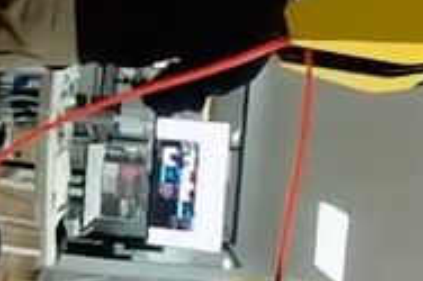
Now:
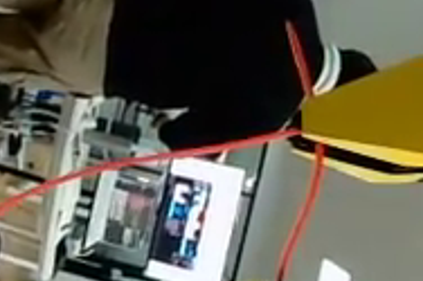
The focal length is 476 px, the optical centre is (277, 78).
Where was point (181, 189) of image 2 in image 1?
[169, 152]
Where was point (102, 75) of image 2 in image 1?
[74, 40]
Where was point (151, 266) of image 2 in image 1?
[152, 233]
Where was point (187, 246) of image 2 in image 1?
[184, 207]
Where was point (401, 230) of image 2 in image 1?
[392, 163]
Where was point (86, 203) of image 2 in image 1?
[78, 182]
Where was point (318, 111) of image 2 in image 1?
[302, 15]
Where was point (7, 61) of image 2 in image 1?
out of view
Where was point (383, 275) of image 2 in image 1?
[380, 210]
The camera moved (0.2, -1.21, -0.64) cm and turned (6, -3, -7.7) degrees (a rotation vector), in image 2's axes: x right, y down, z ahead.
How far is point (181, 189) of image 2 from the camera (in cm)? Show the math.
Same point in image 1: (169, 152)
Lens distortion: too large to triangulate
Depth by eye ≈ 213.5 cm
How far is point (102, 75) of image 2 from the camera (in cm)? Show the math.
Same point in image 1: (74, 40)
Lens distortion: too large to triangulate
Depth by eye ≈ 120.4 cm
